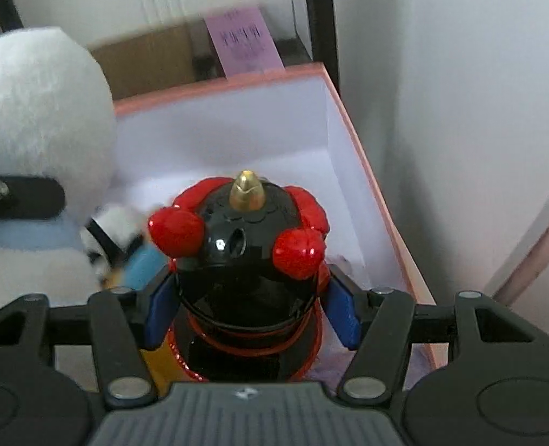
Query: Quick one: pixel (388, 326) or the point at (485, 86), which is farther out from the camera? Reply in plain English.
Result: It's the point at (485, 86).
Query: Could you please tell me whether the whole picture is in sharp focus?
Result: No, much of the picture looks soft and slightly blurred.
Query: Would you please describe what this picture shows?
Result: A black gripper holds a shiny black and red object with a gold-coloured tip above an open white container with an orange-brown rim, with a fluffy white object at the left.
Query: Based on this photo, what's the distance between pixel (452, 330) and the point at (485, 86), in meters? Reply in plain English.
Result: Around 0.262 metres, point to point.
